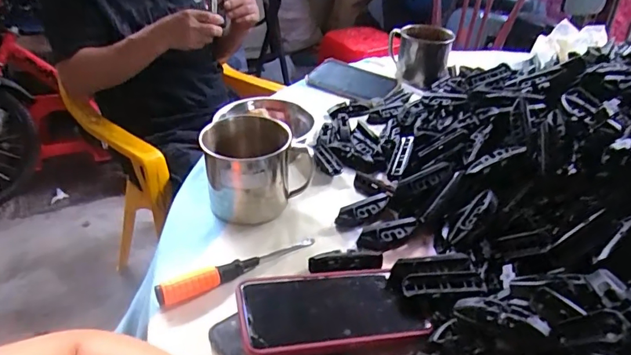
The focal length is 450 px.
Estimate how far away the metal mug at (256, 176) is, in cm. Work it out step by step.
Edge pixels: (205, 167), (314, 167)
True size parallel to the image plane ≈ 12.4 cm
Apparent size = 314 - 205 = 109 px
Distance = focal length * true size / apparent size = 450 * 12.4 / 109 = 51.2 cm
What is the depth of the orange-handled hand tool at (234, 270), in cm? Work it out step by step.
Edge pixels: (157, 300), (312, 238)
True size parallel to the image plane ≈ 16.3 cm
Apparent size = sqrt((312 - 157)^2 + (300 - 238)^2) = 167 px
Distance = focal length * true size / apparent size = 450 * 16.3 / 167 = 43.9 cm
